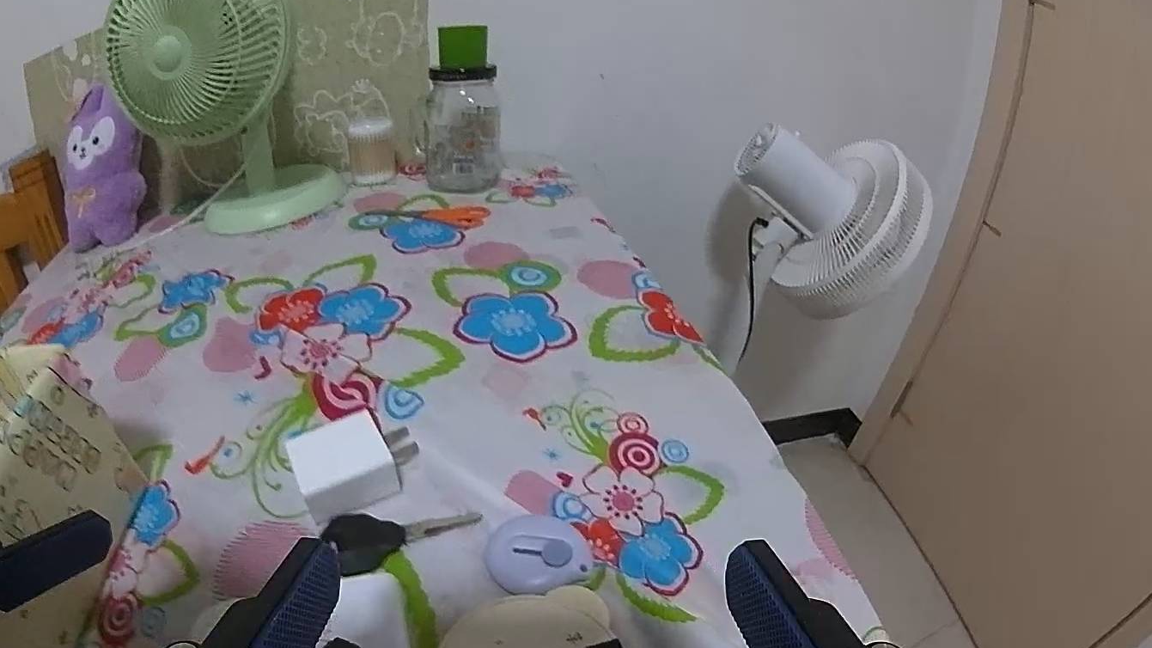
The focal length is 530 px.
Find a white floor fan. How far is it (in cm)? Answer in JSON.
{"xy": [837, 216], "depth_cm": 57.9}
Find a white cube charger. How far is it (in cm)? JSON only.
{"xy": [347, 467], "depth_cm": 22.4}
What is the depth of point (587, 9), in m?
0.536
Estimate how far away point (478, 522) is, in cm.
23.4
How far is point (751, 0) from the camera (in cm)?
53.9
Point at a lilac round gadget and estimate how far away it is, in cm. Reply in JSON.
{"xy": [536, 553], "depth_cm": 21.3}
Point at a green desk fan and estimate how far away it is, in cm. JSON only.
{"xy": [210, 70], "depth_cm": 32.7}
